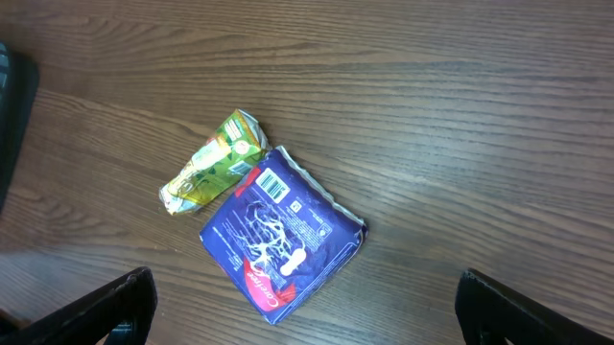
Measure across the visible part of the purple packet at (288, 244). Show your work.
Actual size ≈ 12.0 cm
Edges: (235, 190), (324, 280)
Size in pixels = sqrt((324 - 235)^2 + (280 - 190)^2) = 127 px
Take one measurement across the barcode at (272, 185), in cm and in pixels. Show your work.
Actual size ≈ 3.2 cm
Edges: (261, 174), (284, 197)
Size in pixels = sqrt((284 - 261)^2 + (197 - 174)^2) = 33 px
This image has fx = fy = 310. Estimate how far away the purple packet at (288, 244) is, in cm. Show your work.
Depth = focal length * actual size / size in pixels = 310 * 12.0 / 127 = 29.3 cm
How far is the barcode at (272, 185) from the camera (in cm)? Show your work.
Depth = focal length * actual size / size in pixels = 310 * 3.2 / 33 = 30.1 cm
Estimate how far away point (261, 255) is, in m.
0.292
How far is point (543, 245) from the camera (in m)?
0.273
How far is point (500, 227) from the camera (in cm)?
28.4
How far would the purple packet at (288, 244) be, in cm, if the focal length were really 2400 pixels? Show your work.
Depth = focal length * actual size / size in pixels = 2400 * 12.0 / 127 = 226.8 cm
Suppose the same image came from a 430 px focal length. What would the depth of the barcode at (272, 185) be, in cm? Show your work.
Depth = focal length * actual size / size in pixels = 430 * 3.2 / 33 = 41.7 cm
